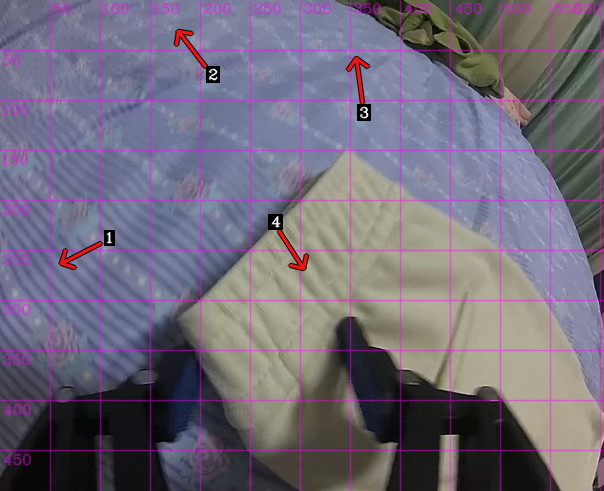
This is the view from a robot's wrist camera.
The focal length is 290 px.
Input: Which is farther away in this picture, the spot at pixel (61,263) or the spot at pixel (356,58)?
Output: The spot at pixel (356,58)
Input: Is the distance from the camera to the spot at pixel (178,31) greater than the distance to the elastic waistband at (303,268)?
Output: Yes
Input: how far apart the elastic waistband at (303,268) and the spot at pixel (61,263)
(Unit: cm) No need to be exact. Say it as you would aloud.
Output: Eleven centimetres
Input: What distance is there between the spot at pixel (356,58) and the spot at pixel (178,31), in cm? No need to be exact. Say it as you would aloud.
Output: Twenty-two centimetres
